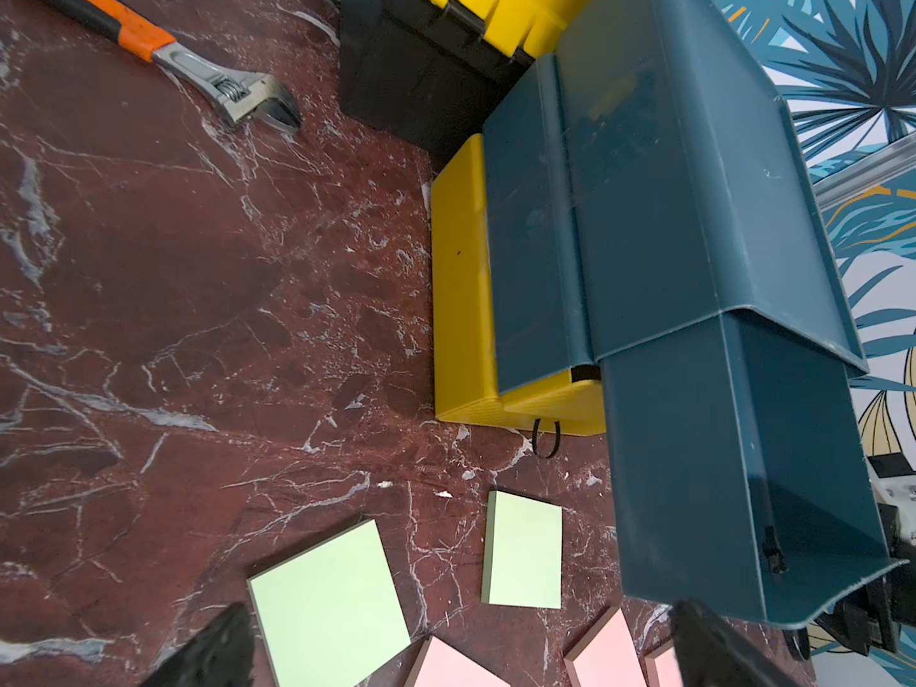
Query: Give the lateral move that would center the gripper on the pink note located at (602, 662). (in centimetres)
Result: 12.1 to the right
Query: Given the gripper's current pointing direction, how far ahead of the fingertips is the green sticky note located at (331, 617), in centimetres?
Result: 10.2
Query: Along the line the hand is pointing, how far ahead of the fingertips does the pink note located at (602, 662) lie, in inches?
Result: 6.4
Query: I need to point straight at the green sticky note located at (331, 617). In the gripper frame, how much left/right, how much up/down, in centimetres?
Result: 7.7 to the left, 14.4 down
